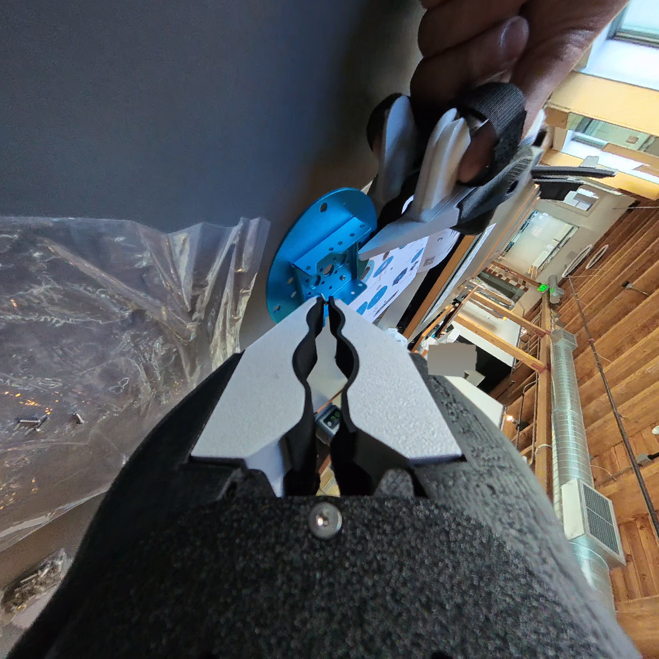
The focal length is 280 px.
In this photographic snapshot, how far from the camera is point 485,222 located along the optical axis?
0.822 feet

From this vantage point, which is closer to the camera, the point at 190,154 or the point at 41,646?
the point at 41,646

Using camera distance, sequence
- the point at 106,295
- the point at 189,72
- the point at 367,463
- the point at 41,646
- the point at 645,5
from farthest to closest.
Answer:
the point at 645,5 → the point at 106,295 → the point at 189,72 → the point at 367,463 → the point at 41,646

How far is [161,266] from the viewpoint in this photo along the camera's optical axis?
13.0 centimetres

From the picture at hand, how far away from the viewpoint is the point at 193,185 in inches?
4.72

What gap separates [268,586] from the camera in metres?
0.042

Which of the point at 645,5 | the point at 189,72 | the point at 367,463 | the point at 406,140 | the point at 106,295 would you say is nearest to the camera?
the point at 367,463

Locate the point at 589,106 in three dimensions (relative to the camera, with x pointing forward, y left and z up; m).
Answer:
(3.163, -2.975, 2.555)

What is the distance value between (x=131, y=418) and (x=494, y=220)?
4.003 feet

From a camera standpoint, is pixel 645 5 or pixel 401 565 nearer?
pixel 401 565

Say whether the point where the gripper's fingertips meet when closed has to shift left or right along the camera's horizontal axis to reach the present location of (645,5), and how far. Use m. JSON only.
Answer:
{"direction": "right", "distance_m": 2.816}

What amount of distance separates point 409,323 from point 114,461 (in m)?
1.104

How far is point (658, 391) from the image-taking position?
333.9cm

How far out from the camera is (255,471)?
61 millimetres

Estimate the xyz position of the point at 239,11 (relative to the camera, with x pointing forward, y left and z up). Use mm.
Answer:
(97, 32, 112)

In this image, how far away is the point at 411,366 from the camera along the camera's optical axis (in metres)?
0.090

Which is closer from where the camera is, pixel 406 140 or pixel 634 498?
pixel 406 140

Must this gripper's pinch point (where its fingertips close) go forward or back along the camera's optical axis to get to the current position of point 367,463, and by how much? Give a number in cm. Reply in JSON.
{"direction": "back", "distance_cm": 8.2}

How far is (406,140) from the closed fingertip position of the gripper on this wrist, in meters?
0.101

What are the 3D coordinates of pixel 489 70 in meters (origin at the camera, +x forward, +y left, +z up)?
(0.132, -0.076, 0.123)

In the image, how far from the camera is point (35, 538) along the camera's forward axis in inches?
6.67

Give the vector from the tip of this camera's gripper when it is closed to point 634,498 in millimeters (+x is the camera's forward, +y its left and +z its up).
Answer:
(2740, -3191, -1780)

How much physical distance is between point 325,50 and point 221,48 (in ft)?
0.186

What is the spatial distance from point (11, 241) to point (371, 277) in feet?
1.037

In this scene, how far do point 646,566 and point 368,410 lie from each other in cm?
437.6

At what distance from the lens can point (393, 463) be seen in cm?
6.4

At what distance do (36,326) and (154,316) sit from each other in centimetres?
4.4
